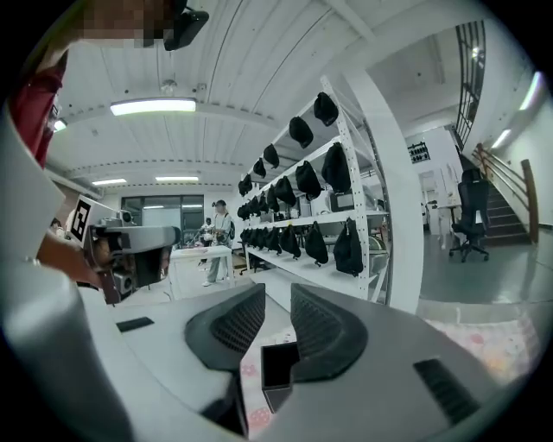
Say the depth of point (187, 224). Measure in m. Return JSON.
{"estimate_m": 4.46}
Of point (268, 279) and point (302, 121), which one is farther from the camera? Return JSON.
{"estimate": "point (268, 279)"}
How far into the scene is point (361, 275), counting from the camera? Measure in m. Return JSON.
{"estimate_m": 0.56}
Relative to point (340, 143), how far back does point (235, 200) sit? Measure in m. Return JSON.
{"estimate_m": 4.51}
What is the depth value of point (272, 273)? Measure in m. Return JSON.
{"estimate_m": 2.34}
